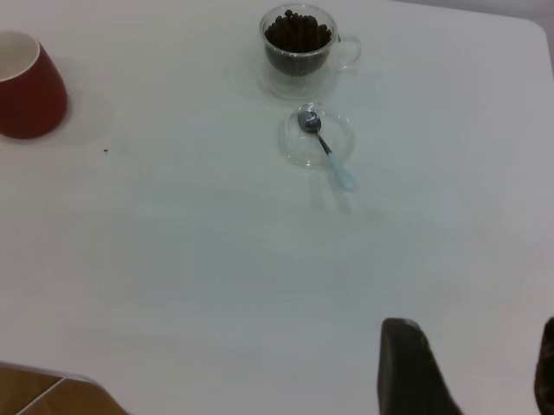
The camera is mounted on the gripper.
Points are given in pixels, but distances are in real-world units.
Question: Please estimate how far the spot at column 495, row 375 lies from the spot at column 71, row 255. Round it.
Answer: ~16 inches

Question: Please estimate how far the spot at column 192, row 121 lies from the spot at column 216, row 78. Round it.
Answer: ~3 inches

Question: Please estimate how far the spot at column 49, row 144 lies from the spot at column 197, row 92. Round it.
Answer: ~7 inches

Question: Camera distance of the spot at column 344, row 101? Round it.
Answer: ~24 inches

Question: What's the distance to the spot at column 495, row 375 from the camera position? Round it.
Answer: ~18 inches

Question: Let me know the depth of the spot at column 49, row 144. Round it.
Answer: ~22 inches

